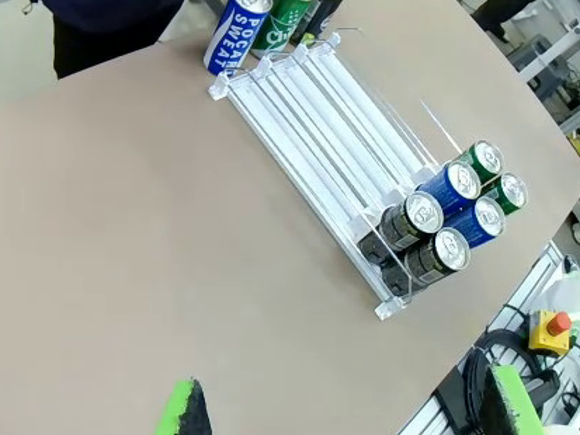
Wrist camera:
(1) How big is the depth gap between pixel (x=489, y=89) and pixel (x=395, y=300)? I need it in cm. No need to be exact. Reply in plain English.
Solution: The additional distance from the camera to pixel (x=489, y=89), beyond pixel (x=395, y=300), is 33 centimeters.
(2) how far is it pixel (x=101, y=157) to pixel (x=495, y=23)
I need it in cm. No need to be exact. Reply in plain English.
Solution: The Euclidean distance from pixel (x=101, y=157) to pixel (x=495, y=23) measures 262 centimeters.
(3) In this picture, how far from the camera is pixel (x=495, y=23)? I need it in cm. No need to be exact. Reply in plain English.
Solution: As far as I can tell, pixel (x=495, y=23) is 256 centimeters from the camera.
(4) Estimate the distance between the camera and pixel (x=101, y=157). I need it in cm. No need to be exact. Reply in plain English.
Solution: Pixel (x=101, y=157) appears at a camera distance of 57 centimeters.
